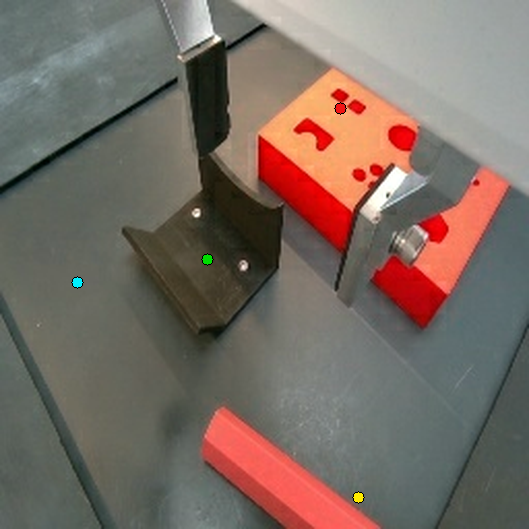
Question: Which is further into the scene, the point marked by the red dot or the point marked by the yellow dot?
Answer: The point marked by the red dot is the more distant one.

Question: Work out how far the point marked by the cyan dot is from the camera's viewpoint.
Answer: Approximately 33.4cm.

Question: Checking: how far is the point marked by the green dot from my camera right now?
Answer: The depth is 33.9cm.

